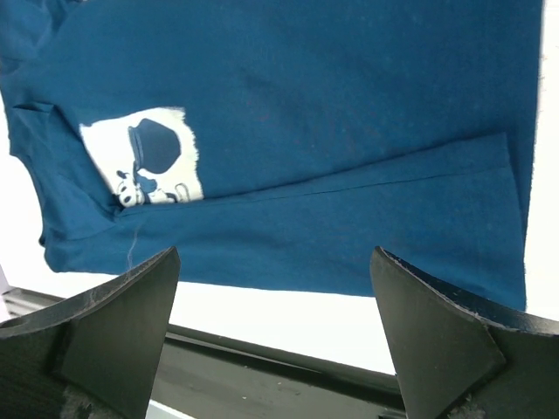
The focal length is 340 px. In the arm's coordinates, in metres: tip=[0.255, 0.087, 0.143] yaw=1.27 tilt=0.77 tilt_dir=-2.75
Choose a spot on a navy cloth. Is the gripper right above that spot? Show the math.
Navy cloth: pixel (358, 126)
Spot straight below the gripper: (366, 193)
Error right in the picture ≈ -0.009 m
Error up in the picture ≈ 0.049 m
Picture right, in the arm's axes = (cos(yaw), sin(yaw)) = (cos(1.27), sin(1.27)) = (0.296, 0.955)
Picture up, in the arm's axes = (-sin(yaw), cos(yaw)) = (-0.955, 0.296)
Move = error right × picture right + error up × picture up = -0.009 × (0.296, 0.955) + 0.049 × (-0.955, 0.296) = (-0.049, 0.006) m
Target = tip + move = (0.255, 0.087) + (-0.049, 0.006) = (0.206, 0.093) m
Distance to move = √((-0.049)² + 0.006²) = 0.049 m
Lined up (within 0.02 m)? 0.049 ≥ 0.02, so no
